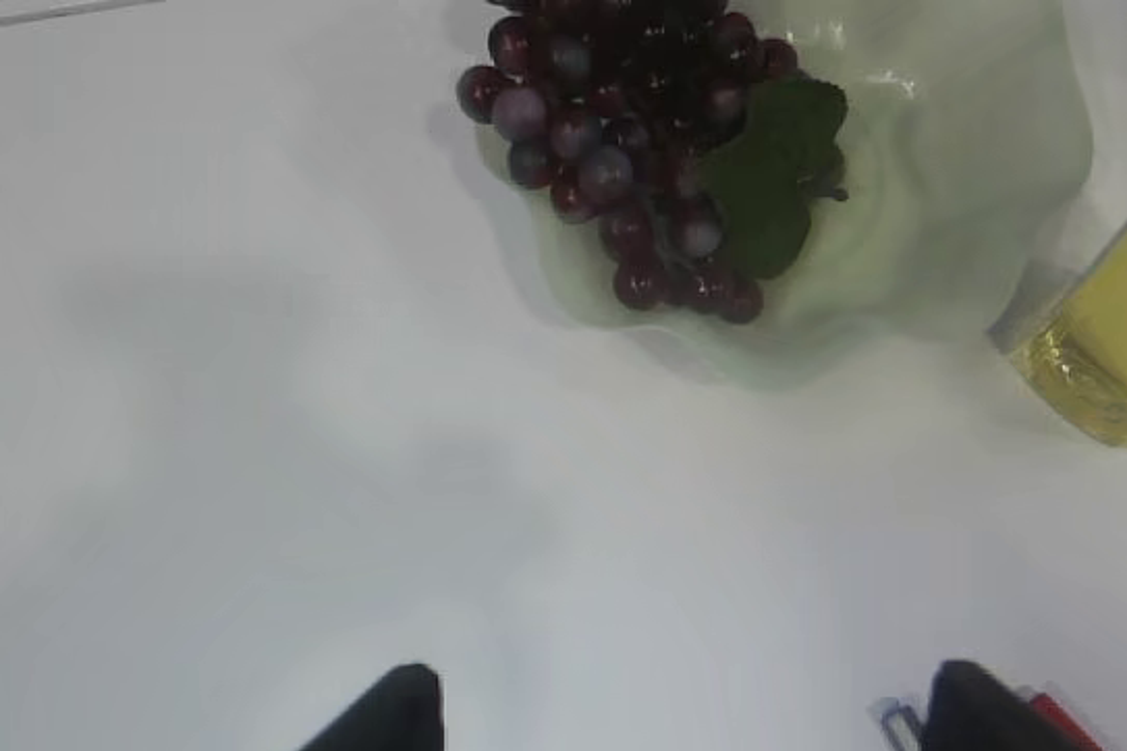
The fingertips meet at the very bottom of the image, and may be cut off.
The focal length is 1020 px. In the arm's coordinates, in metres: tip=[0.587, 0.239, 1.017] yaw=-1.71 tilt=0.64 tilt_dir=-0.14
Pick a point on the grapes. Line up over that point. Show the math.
Grapes: pixel (623, 127)
Spot straight below the gripper: (675, 743)
Gap right in the image: about -0.020 m
Gap up in the image: about 0.208 m
Image right, in the arm's axes = (cos(yaw), sin(yaw)) = (cos(-1.71), sin(-1.71)) = (-0.139, -0.990)
Image up, in the arm's axes = (-sin(yaw), cos(yaw)) = (0.990, -0.139)
Move = gap right * image right + gap up * image up = -0.020 * (-0.139, -0.990) + 0.208 * (0.990, -0.139) = (0.209, -0.009) m
Target = tip + move = (0.587, 0.239) + (0.209, -0.009) = (0.796, 0.230) m
Distance to move = sqrt(0.209^2 + (-0.009)^2) = 0.209 m
Lined up before the move (within 0.02 m)? 0.209 >= 0.02, so no
